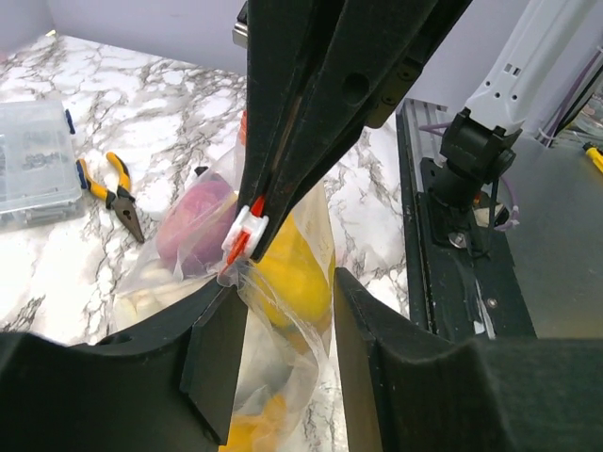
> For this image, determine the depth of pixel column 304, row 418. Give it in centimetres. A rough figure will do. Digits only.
32
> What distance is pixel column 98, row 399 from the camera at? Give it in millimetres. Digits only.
47
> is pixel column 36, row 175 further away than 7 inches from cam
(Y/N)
Y
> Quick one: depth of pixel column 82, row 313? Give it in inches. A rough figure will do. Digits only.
14
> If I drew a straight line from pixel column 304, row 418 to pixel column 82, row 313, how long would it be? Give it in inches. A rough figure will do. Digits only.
9
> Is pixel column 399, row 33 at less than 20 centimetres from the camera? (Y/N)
Y
